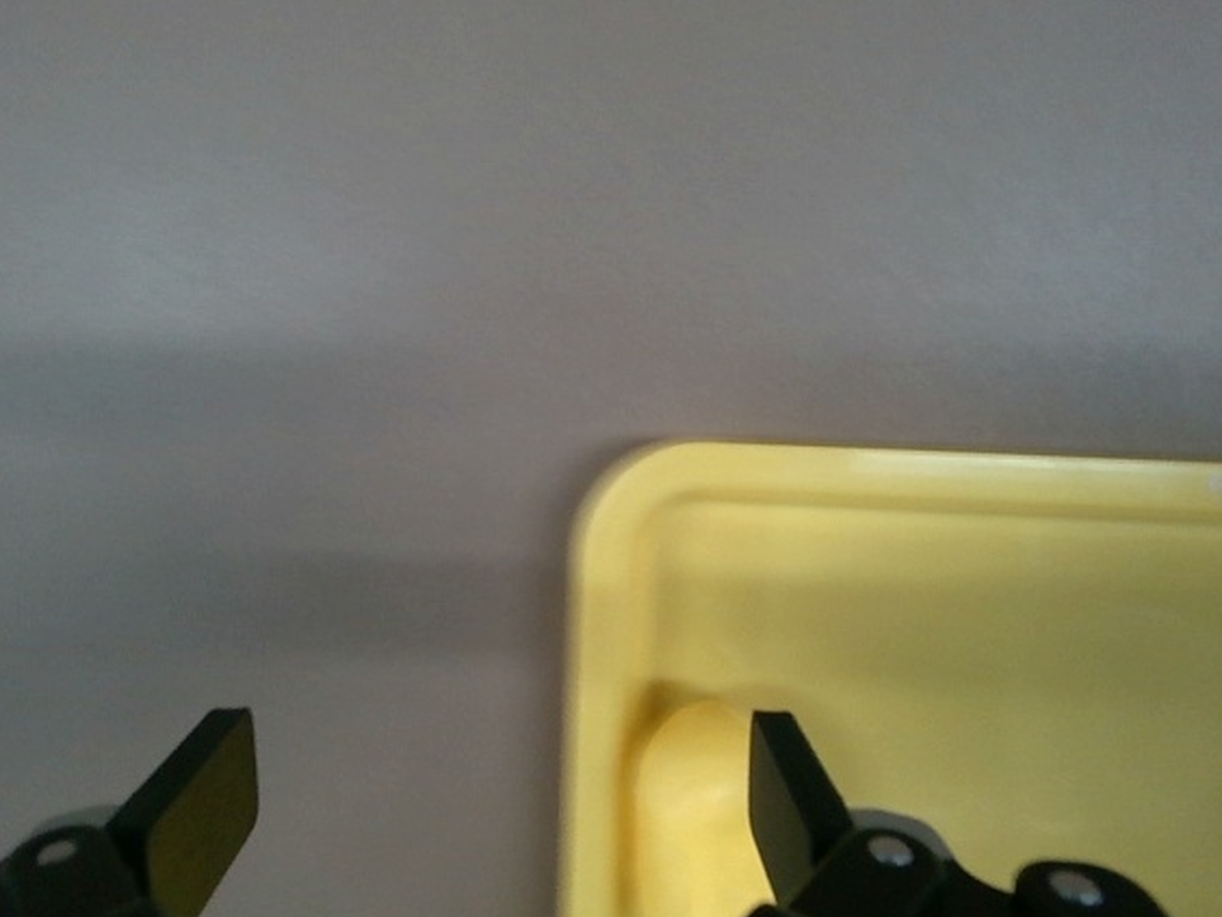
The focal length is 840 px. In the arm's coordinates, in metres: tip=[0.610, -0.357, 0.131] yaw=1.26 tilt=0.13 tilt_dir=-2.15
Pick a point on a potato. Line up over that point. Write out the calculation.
Potato: at (692, 820)
Going straight down, the gripper lands at: (571, 617)
Error right in the picture: about 0.037 m
Error up in the picture: about -0.054 m
Picture right, in the arm's axes = (cos(yaw), sin(yaw)) = (cos(1.26), sin(1.26)) = (0.306, 0.952)
Picture up, in the arm's axes = (-sin(yaw), cos(yaw)) = (-0.952, 0.306)
Move = error right * picture right + error up * picture up = 0.037 * (0.306, 0.952) + (-0.054) * (-0.952, 0.306) = (0.063, 0.019) m
New position = tip + move = (0.610, -0.357) + (0.063, 0.019) = (0.673, -0.338) m
Distance to move = sqrt(0.063^2 + 0.019^2) = 0.066 m
Lined up already (within 0.02 m)? 0.066 >= 0.02, so no
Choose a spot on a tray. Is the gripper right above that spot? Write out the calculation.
Tray: at (941, 569)
Going straight down, the gripper lands at: (571, 617)
Error right in the picture: about 0.123 m
Error up in the picture: about 0.012 m
Picture right, in the arm's axes = (cos(yaw), sin(yaw)) = (cos(1.26), sin(1.26)) = (0.306, 0.952)
Picture up, in the arm's axes = (-sin(yaw), cos(yaw)) = (-0.952, 0.306)
Move = error right * picture right + error up * picture up = 0.123 * (0.306, 0.952) + 0.012 * (-0.952, 0.306) = (0.026, 0.121) m
New position = tip + move = (0.610, -0.357) + (0.026, 0.121) = (0.636, -0.236) m
Distance to move = sqrt(0.026^2 + 0.121^2) = 0.124 m
Lined up (within 0.02 m)? 0.124 >= 0.02, so no
